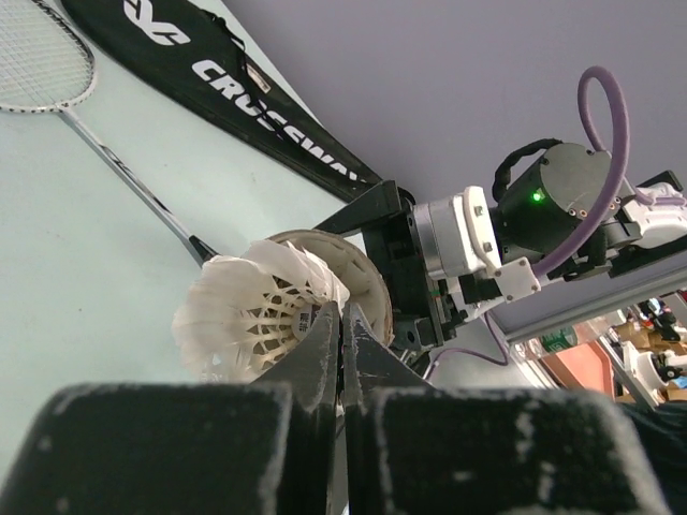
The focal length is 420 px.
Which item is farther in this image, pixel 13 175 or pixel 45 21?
pixel 45 21

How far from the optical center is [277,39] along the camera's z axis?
893 millimetres

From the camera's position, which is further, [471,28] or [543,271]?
[471,28]

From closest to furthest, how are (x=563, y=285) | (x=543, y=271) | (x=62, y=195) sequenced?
(x=543, y=271)
(x=62, y=195)
(x=563, y=285)

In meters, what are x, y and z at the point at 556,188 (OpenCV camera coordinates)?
(0.125, -0.043, 0.249)

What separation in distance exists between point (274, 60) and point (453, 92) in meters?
0.404

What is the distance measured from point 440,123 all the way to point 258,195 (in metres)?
0.399

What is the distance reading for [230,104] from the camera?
70.4 cm

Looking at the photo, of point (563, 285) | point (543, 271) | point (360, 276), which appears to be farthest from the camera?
point (563, 285)

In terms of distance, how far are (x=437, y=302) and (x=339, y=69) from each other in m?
0.729

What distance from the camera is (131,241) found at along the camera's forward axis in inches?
19.46

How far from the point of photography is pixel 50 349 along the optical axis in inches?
15.62

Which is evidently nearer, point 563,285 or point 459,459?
point 459,459

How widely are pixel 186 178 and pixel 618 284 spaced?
2.585 ft

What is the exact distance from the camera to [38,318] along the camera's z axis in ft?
1.316

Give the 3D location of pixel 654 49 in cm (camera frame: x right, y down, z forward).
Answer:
(46.2, -31.7, 62.6)

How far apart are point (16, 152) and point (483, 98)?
710 millimetres

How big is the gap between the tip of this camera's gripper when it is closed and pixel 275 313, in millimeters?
37

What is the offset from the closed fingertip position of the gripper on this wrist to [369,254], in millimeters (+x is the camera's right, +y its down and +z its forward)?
(20, -22, 192)

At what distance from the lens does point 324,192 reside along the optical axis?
0.770m

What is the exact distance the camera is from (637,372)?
4.153 ft

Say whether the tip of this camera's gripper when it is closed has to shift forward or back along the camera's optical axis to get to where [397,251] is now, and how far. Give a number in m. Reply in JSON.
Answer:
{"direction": "forward", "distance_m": 0.165}

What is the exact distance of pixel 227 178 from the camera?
24.91 inches

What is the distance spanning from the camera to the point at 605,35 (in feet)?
2.116

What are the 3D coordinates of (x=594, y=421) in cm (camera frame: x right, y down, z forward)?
(1.9, 1.3, 3.3)

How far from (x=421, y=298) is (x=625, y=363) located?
1.320 metres

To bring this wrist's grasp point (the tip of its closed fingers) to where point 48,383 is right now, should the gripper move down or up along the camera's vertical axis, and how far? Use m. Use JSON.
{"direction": "down", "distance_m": 0.096}
